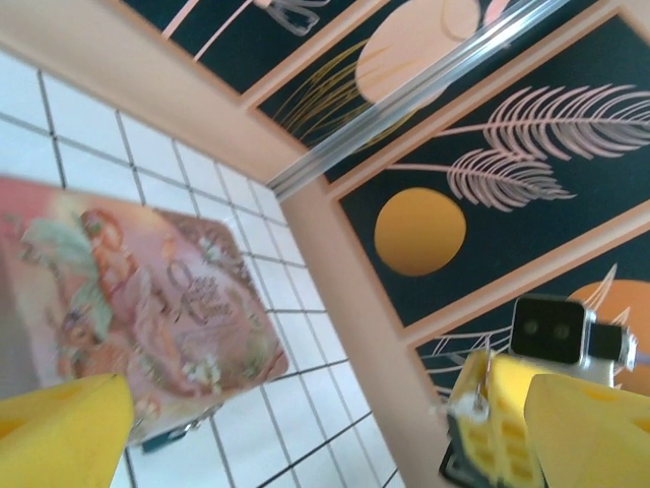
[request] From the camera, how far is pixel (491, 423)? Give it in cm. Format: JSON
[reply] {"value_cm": 18.3}
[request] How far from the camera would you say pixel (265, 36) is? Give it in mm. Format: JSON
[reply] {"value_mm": 587}
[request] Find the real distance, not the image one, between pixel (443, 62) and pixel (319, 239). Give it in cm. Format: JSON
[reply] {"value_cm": 44.1}
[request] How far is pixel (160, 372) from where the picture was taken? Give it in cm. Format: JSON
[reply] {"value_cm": 27.0}
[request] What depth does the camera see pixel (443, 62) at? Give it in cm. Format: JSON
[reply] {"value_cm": 80.1}
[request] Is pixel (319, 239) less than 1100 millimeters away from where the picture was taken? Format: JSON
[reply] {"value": true}
